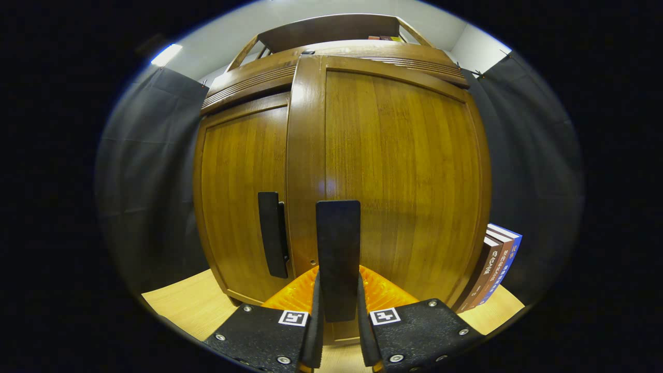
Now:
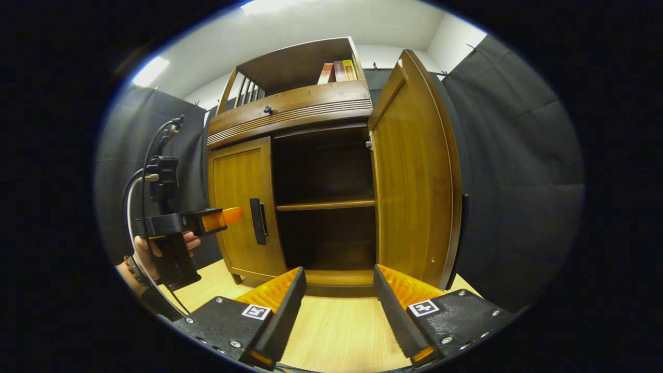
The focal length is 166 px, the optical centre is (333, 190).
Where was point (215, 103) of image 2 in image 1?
[225, 83]
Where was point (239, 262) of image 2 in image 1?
[237, 286]
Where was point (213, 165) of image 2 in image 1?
[204, 136]
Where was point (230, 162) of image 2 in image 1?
[229, 131]
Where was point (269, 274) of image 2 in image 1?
hidden
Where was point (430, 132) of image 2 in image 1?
moved
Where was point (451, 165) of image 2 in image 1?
moved
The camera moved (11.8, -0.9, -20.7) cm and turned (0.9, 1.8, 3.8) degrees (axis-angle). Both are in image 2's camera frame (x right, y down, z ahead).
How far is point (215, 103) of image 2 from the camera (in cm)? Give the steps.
In image 1: (225, 83)
Lens distortion: too large to triangulate
Estimated depth ≈ 109.8 cm
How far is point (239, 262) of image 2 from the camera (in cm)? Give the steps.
In image 1: (237, 286)
Lens distortion: too large to triangulate
Estimated depth ≈ 49.5 cm
